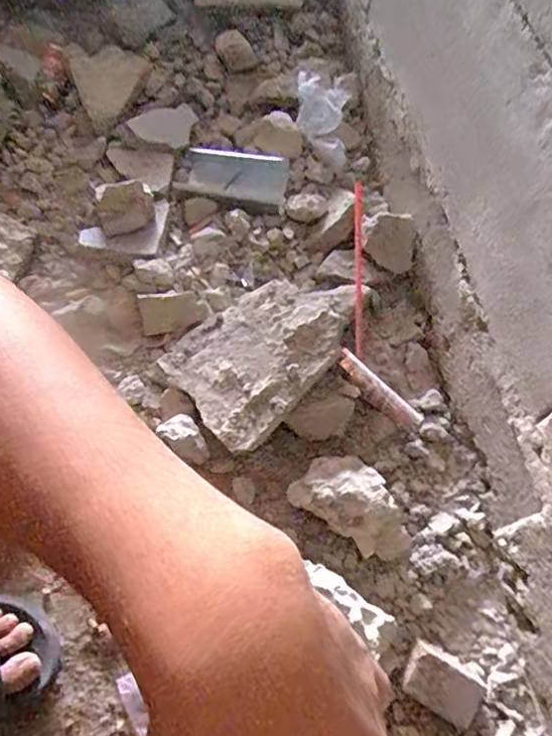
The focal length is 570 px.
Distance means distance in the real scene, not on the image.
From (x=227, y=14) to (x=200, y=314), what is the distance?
1.698 feet

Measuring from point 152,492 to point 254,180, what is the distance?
709 millimetres

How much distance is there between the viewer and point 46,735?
525mm

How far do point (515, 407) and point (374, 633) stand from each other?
0.24 m

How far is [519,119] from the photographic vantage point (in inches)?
18.72

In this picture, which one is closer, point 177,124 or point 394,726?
point 394,726

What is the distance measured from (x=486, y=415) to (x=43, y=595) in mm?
486

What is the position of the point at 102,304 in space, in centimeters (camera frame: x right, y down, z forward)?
(-21.5, -7.9, 69.9)

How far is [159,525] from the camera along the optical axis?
0.15 metres

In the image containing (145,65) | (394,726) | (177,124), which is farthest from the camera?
(177,124)

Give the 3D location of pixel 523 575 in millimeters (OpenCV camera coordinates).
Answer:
(236, 198, 556)

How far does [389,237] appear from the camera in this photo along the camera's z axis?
27.68 inches

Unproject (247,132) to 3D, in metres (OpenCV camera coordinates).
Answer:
(-0.042, -0.347, 0.833)

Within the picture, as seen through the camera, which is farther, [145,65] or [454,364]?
[145,65]

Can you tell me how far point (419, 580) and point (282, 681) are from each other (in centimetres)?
48.3

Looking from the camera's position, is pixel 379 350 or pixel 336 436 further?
pixel 379 350

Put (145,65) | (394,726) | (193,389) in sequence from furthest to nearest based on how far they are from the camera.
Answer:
(145,65), (193,389), (394,726)

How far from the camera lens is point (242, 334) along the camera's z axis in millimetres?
644

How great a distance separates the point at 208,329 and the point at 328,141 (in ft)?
1.11

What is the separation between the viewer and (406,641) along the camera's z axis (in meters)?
0.58

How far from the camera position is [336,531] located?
59.1 centimetres

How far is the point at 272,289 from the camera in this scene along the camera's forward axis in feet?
2.19

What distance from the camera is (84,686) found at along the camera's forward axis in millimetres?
545
